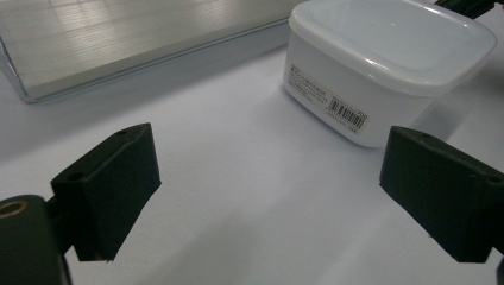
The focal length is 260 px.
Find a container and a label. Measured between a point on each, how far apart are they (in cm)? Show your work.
Container: at (348, 76), depth ≈ 16.0 cm
Label: at (345, 114), depth ≈ 17.7 cm
Gap in the image plane ≈ 2.2 cm
Depth gap = 17.7 - 16.0 = 1.7 cm
Total distance = sqrt(gap in the image plane^2 + depth gap^2) = sqrt(2.2^2 + 1.7^2) = 2.8 cm
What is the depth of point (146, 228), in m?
0.135
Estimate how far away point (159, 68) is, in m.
0.227
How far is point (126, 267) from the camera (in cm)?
12.2
